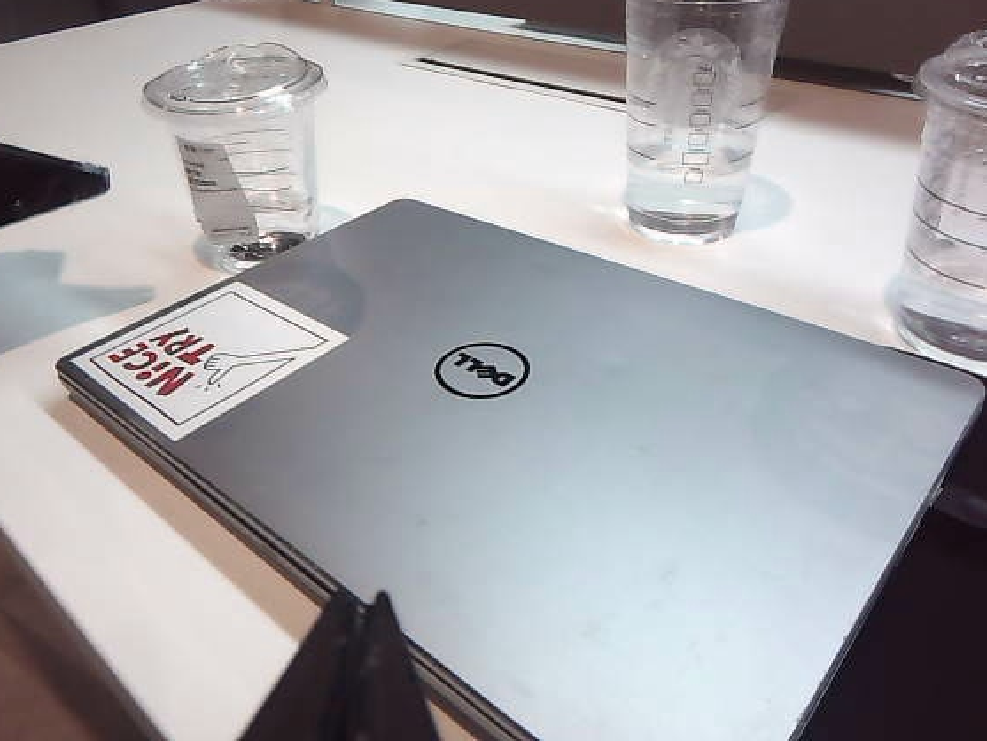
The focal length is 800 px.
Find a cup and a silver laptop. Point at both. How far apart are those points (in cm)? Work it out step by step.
Cup: at (707, 9), depth ≈ 39.6 cm
Silver laptop: at (633, 493), depth ≈ 27.5 cm
Gap in the image plane ≈ 22.0 cm
Depth gap = 39.6 - 27.5 = 12.1 cm
Straight-line distance = √(gap in the image plane² + depth gap²) = √(22.0² + 12.1²) = 25.1 cm
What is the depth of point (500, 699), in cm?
21.6
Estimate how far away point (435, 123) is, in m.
0.683
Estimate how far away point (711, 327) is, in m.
0.356
